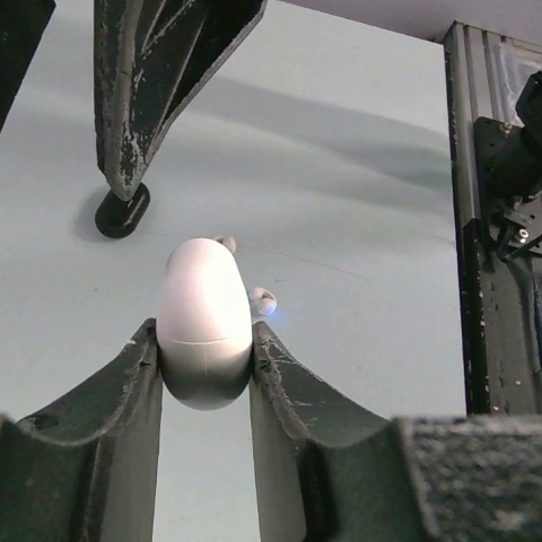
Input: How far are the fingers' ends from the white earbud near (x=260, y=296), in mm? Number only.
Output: 300
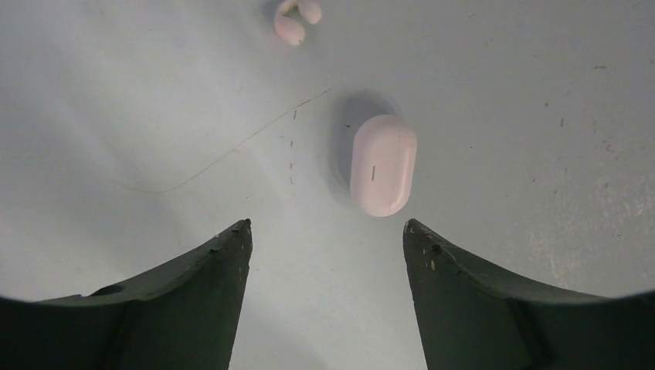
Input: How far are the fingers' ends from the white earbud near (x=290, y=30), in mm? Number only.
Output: 116
